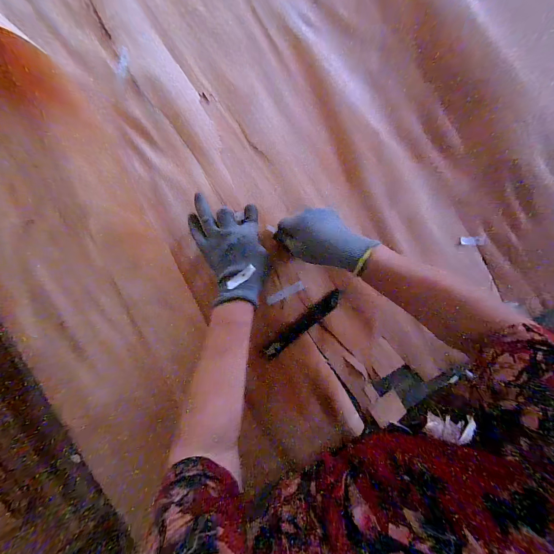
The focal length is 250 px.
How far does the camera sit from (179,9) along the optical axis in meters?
0.40

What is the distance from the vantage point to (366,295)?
1.374ft

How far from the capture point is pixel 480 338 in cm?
27.1

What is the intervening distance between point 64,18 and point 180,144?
25.9 centimetres

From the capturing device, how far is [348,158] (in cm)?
42.2

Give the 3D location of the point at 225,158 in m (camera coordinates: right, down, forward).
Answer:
(-0.083, -0.193, 0.405)

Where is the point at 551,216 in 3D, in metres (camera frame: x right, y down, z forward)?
(0.474, -0.105, 0.430)

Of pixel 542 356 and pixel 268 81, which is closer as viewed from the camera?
pixel 542 356

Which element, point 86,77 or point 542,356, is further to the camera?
point 86,77

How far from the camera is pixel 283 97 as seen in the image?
409 mm

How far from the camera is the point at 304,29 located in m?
0.41

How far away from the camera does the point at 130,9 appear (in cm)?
39.1

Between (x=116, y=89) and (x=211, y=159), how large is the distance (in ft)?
0.58

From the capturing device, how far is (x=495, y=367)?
0.24 m

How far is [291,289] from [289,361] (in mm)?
117

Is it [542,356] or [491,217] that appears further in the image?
[491,217]

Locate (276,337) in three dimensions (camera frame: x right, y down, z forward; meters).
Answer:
(0.000, 0.098, 0.404)

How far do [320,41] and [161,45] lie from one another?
0.833ft

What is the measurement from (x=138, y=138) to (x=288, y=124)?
24.1 centimetres

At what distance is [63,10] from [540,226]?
2.803 ft

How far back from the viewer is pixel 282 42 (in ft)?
1.34
